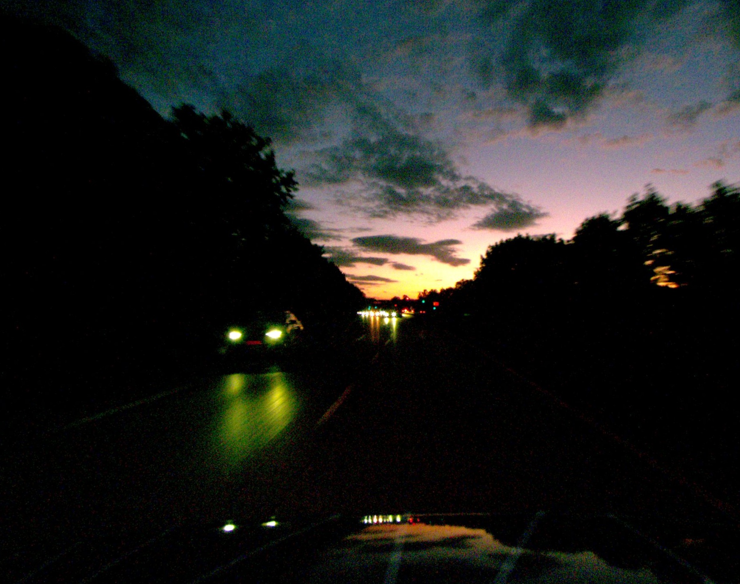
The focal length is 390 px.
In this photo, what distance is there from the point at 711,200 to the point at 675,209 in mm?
5545

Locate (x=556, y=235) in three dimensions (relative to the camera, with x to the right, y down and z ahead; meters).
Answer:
(24.62, -7.54, 50.62)

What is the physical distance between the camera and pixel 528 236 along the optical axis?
5862cm

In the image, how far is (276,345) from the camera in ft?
44.0

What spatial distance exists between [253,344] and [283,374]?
114 inches

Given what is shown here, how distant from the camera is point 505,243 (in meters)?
61.2

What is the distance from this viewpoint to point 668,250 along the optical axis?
27.1 metres

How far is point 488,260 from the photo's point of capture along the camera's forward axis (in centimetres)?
6344

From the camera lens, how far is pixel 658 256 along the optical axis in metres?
27.4

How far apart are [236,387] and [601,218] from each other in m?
34.6

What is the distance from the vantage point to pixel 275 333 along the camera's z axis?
13.6 metres

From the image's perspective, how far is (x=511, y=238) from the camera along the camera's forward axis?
6131 centimetres

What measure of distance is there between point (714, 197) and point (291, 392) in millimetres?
28190

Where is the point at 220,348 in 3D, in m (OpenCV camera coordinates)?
(-7.01, 2.70, 19.28)

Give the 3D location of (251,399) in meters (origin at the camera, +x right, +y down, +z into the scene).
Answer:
(-2.26, 2.08, 7.75)

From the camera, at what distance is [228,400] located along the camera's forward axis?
7842 mm
